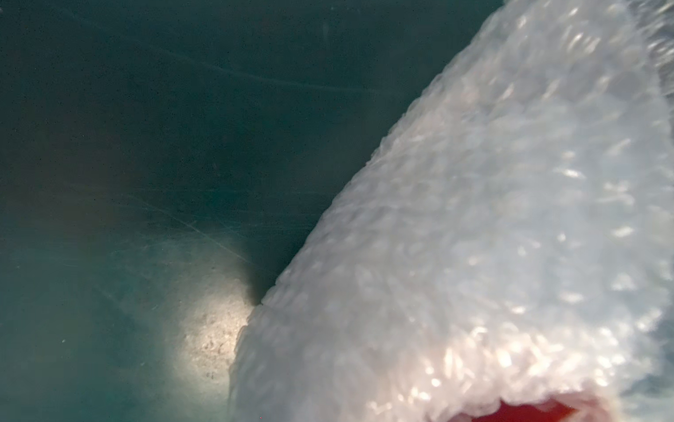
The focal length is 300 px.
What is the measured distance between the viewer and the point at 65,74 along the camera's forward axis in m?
0.091

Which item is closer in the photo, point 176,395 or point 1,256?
point 1,256

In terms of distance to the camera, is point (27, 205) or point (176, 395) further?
point (176, 395)

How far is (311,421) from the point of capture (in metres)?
0.068

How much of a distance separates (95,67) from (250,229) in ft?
0.257

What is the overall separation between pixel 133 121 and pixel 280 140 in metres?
0.055

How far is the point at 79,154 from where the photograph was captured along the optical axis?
98 millimetres

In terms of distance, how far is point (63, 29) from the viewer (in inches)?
3.46

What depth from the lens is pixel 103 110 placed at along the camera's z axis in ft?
0.319

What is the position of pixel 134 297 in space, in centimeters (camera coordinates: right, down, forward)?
(-8.8, 3.5, 11.9)

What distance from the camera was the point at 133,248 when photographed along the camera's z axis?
11.3 centimetres

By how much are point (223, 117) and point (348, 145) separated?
0.173 feet

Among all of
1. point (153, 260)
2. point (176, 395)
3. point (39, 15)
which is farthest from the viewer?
point (176, 395)

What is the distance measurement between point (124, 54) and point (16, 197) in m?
0.064

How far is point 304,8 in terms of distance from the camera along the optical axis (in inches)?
4.33

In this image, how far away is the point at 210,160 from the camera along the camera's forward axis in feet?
0.372

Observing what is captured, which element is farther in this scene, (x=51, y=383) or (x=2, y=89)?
(x=51, y=383)

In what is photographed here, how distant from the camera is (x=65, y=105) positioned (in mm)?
93

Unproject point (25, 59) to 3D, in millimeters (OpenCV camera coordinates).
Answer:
(-103, -47, 86)

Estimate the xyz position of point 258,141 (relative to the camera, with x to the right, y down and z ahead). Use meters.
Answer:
(-0.032, -0.026, 0.118)

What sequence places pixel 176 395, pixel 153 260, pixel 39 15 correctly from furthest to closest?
pixel 176 395 → pixel 153 260 → pixel 39 15

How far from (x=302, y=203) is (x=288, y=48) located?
5.8 cm
